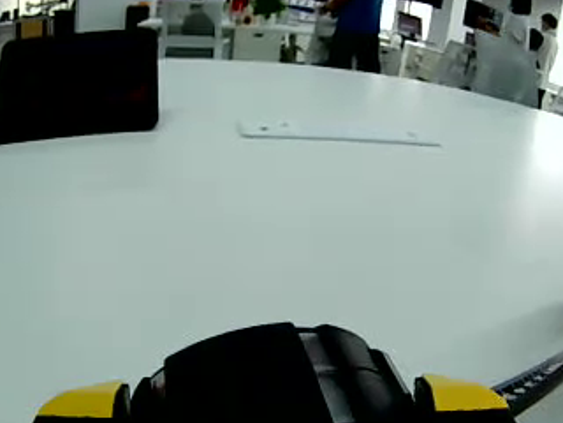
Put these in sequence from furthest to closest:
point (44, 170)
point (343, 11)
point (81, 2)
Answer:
point (81, 2), point (343, 11), point (44, 170)

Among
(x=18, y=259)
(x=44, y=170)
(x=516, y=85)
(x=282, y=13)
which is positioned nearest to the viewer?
(x=18, y=259)

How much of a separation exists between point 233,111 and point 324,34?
9.078ft

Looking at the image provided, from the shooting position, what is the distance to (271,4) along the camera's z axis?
310.6cm

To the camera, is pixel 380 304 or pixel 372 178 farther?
pixel 372 178

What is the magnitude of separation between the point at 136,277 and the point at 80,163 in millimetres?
189

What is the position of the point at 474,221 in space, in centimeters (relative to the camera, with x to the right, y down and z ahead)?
(18.3, 1.0, 32.4)

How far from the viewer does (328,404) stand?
0.077m

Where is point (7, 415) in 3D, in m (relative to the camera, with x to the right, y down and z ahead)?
(-0.127, 0.095, 0.120)

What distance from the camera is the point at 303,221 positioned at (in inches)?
11.53

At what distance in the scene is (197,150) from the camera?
39.0 centimetres

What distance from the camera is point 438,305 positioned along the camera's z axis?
0.222 metres

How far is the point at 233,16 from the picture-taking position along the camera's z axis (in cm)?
302.4

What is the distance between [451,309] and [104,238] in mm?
239

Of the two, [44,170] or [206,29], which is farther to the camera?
[206,29]

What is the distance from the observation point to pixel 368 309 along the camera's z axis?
0.215 metres

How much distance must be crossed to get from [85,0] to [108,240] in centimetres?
537.1

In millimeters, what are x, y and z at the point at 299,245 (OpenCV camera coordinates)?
(13, 24, 265)

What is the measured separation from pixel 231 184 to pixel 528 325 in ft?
0.881

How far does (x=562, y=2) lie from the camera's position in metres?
3.864

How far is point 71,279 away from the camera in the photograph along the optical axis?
0.670ft

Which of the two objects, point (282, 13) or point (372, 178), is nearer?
point (372, 178)

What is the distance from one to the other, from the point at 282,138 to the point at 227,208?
0.595 ft
